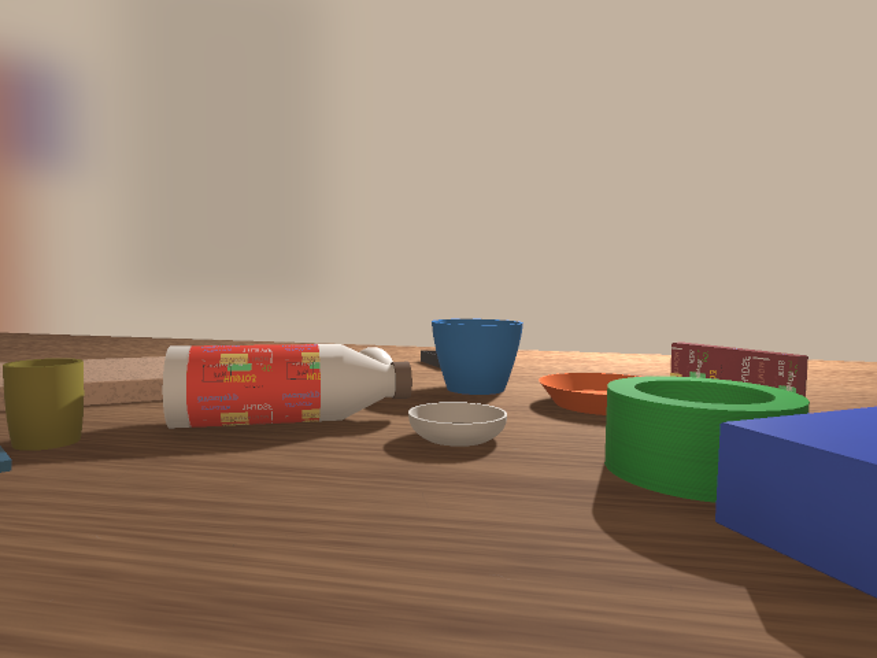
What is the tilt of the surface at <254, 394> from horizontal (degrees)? roughly 86 degrees
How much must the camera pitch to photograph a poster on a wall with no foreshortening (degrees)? roughly 5 degrees
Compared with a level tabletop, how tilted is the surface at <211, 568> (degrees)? roughly 0 degrees
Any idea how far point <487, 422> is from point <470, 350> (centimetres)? roughly 18.0 cm
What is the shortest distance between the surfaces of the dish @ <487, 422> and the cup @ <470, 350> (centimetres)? roughly 11.8 cm
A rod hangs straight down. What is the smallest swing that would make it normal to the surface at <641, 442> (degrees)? roughly 90 degrees
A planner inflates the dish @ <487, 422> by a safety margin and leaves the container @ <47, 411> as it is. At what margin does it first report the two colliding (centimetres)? roughly 21.9 cm
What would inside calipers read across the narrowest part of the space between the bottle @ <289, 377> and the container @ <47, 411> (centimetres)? roughly 5.0 cm
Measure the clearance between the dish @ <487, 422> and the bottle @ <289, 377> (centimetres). roughly 2.8 cm
